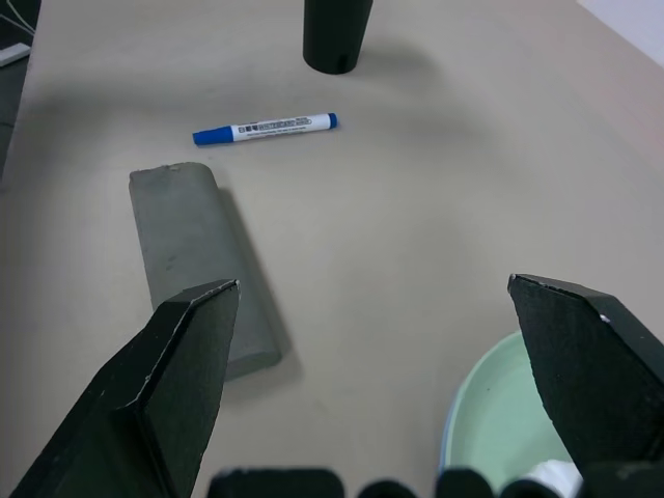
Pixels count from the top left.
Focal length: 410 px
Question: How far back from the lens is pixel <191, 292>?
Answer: 9 cm

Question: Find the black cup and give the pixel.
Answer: <338, 37>

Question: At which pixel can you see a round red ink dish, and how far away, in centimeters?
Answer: not visible

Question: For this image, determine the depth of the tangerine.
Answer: not in frame

